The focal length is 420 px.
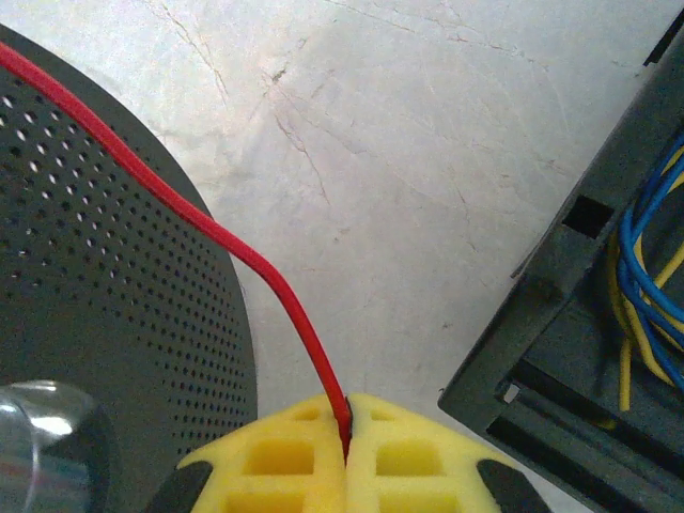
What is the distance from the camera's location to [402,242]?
0.557ft

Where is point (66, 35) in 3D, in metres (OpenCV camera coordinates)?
(-0.159, -0.131, 0.245)

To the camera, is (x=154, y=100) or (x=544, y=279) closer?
(x=544, y=279)

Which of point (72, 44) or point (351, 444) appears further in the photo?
point (72, 44)

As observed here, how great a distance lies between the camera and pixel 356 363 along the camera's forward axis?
6.60 inches

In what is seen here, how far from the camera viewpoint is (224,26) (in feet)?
0.698

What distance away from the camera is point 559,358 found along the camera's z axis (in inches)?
5.60

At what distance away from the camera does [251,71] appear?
204 millimetres

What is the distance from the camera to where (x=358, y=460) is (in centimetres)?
6.4

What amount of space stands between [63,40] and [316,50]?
0.535 ft

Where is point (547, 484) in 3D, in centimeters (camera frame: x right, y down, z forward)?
(7.2, 7.8, 14.2)

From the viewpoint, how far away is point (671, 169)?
117 millimetres

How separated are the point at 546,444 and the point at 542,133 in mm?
112

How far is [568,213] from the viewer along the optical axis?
0.269ft

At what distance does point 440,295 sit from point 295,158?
0.088 meters

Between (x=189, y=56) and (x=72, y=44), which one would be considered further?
(x=72, y=44)

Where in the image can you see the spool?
(108,278)

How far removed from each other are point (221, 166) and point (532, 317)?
6.25 inches
